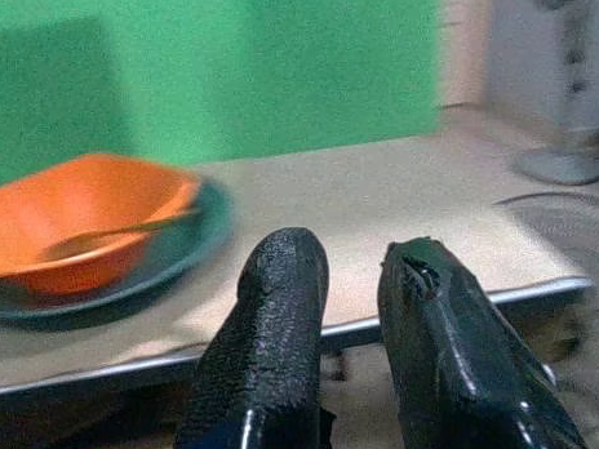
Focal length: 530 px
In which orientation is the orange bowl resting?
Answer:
Upright, with its opening facing up
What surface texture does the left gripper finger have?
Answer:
A rough, finely bumpy texture
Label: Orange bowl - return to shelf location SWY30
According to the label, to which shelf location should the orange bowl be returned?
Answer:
SWY30
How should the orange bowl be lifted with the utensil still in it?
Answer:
Grip the bowl by its rim and move it slowly so that the utensil does not slide out.
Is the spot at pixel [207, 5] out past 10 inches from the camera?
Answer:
Yes
